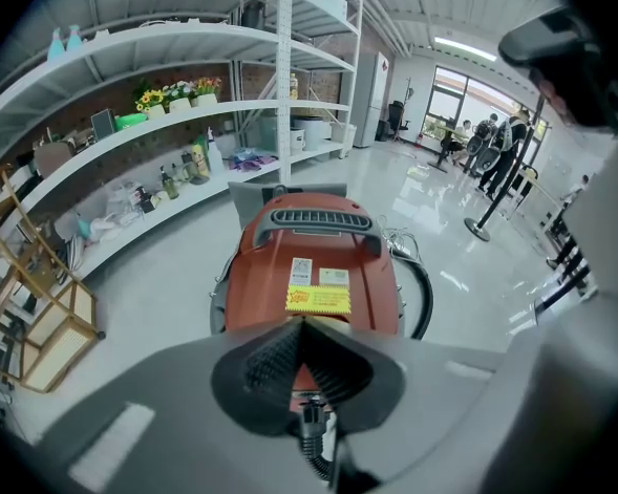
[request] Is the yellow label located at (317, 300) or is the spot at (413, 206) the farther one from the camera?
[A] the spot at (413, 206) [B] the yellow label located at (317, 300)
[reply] A
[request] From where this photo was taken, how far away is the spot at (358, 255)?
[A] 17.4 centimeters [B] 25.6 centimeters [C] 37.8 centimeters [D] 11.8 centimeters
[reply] A
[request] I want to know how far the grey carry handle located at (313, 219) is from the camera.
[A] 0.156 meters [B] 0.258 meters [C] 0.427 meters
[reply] A
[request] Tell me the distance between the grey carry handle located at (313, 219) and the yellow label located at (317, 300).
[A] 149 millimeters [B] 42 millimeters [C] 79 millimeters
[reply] C
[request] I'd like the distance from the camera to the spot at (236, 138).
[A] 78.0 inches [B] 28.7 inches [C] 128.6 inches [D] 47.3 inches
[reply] D
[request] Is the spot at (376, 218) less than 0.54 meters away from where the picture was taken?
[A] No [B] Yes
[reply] A
